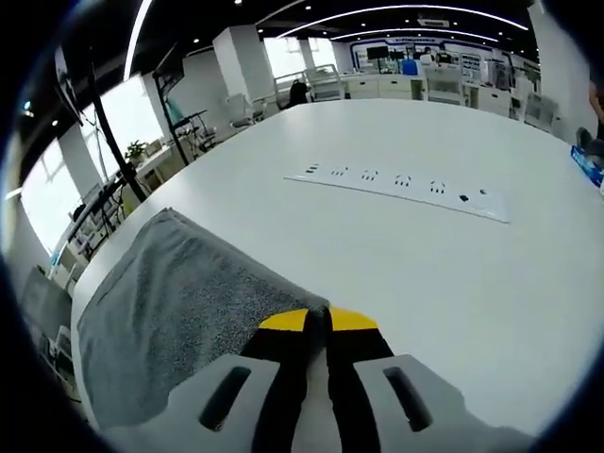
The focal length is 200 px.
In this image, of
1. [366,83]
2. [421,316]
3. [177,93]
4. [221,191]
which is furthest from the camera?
[177,93]

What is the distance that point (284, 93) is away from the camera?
235.3cm

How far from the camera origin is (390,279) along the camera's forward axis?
0.132m

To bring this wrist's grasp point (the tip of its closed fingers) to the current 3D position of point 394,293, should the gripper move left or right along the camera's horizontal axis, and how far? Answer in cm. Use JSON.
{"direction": "right", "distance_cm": 4.5}

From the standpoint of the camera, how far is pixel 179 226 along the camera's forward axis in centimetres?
23.5

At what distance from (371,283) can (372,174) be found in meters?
0.152

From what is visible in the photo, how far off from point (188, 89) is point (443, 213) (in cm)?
510.2

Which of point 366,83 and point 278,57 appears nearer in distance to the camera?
point 366,83

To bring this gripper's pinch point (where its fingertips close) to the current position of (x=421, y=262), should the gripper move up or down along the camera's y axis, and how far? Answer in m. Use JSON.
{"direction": "up", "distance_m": 0.023}

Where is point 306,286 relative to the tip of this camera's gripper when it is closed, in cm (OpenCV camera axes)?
(-1.6, -0.6, 1.7)

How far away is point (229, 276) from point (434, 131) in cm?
41.6

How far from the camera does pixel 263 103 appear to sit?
9.781ft

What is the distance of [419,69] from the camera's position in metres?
1.893

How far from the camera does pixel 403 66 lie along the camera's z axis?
211.3cm

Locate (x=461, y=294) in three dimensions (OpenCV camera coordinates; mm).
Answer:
(104, 52, 105)

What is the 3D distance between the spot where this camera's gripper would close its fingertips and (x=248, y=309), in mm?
58

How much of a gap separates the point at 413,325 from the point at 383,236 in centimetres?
8.1

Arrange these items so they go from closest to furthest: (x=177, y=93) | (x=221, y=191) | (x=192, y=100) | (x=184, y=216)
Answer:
(x=184, y=216) → (x=221, y=191) → (x=177, y=93) → (x=192, y=100)

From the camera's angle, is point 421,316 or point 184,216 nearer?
point 421,316

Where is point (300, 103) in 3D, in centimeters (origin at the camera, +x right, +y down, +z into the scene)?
(-15.3, -149.0, 223.7)

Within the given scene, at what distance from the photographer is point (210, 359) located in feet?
0.328

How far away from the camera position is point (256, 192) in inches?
10.69

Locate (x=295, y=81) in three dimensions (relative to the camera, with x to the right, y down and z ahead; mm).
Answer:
(-220, -1827, 2171)

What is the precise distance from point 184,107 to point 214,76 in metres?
1.072

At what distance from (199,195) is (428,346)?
383 millimetres

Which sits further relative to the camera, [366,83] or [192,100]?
[192,100]

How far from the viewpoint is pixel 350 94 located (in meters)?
2.164
